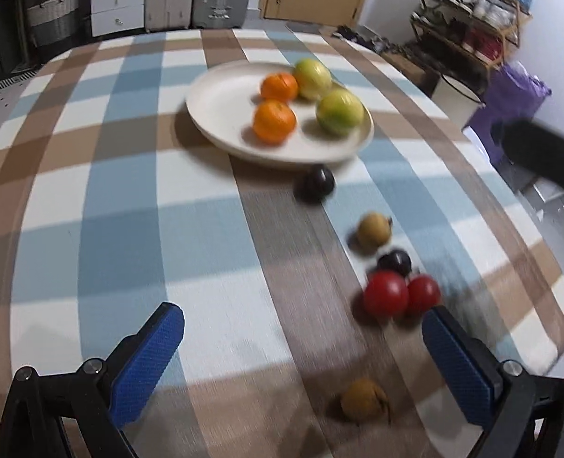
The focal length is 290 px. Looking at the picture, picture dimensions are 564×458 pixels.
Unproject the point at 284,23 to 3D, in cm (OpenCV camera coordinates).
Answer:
(-1.2, -166.8, 189.5)

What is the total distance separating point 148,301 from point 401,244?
20.0cm

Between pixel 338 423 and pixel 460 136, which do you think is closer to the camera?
pixel 338 423

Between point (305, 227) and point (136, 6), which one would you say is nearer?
point (305, 227)

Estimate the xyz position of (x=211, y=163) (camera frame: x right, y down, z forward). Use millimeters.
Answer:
(-62, -57, 242)

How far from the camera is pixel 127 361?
0.07 metres

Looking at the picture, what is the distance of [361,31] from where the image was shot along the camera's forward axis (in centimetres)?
207.0

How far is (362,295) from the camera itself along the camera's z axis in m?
0.20

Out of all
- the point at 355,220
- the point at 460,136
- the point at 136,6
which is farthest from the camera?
the point at 136,6

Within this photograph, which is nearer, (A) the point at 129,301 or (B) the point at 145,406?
(B) the point at 145,406

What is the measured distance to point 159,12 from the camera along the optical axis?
122.7 cm

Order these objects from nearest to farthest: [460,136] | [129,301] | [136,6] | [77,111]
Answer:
[129,301] < [77,111] < [460,136] < [136,6]

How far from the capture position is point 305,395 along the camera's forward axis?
0.15 meters

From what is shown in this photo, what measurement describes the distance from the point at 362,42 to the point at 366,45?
0.218 feet

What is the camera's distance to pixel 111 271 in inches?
6.69

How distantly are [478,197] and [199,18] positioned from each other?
180.3cm

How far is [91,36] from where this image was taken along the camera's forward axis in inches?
46.75

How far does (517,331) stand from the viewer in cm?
19.5

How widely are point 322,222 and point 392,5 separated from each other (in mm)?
2505

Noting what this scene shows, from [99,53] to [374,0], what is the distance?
256.1 centimetres

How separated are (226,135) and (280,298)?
0.531 feet

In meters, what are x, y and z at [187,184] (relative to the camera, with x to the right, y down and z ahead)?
(-0.078, -0.036, 0.224)

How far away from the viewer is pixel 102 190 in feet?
0.67
